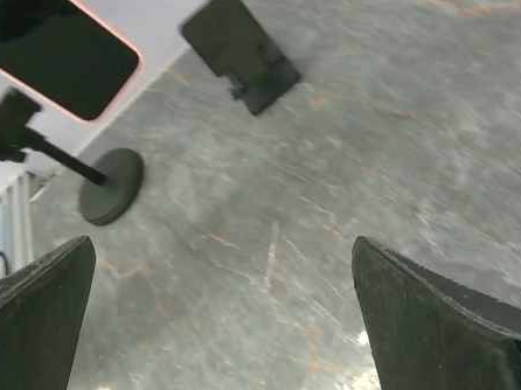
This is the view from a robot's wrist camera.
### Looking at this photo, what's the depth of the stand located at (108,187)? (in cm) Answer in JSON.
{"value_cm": 59.7}

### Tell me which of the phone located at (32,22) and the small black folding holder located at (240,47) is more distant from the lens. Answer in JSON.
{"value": "small black folding holder"}

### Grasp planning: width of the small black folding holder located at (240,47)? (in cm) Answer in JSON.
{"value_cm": 6.6}

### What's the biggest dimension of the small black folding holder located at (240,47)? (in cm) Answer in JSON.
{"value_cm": 12.8}

